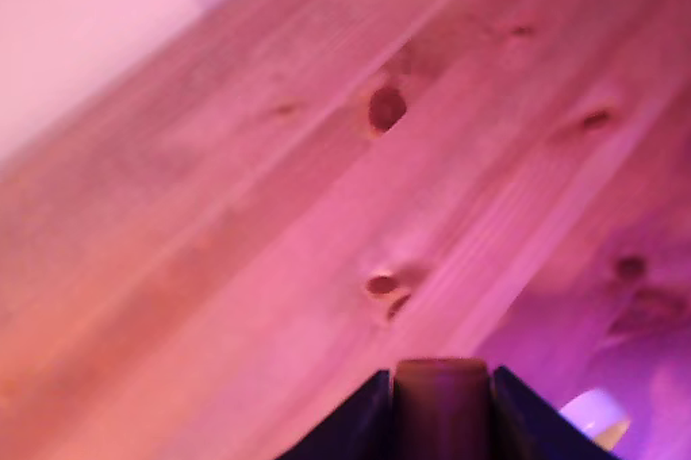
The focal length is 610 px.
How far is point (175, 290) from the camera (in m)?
0.352
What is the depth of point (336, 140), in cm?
40.1
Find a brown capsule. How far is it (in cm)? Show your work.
Position in the image: (441, 443)
Edge pixels: (392, 452), (491, 452)
Size in the image = 491 - 392 = 99 px
Actual size ≈ 1.8 cm
Distance = focal length · actual size / size in the image = 610 · 1.8 / 99 = 11.1 cm
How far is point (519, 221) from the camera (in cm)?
34.0
